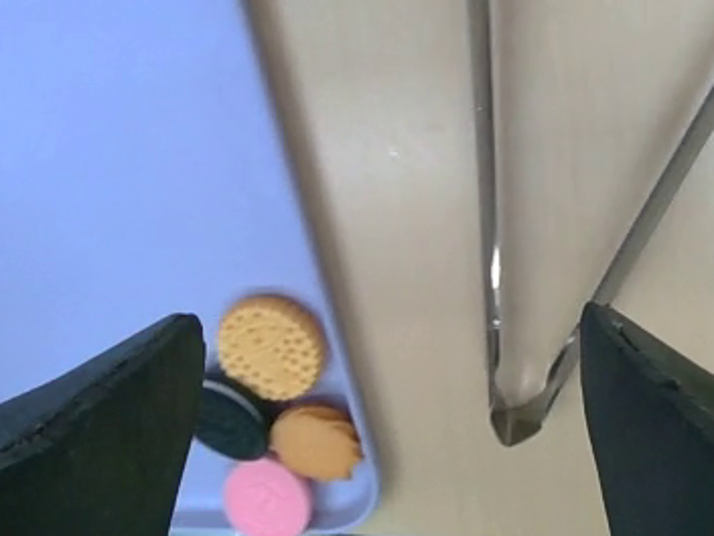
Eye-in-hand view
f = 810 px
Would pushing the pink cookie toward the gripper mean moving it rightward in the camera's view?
yes
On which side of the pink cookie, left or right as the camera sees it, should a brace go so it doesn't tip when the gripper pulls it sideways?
right
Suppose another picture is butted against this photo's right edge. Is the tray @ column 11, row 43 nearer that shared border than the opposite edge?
no
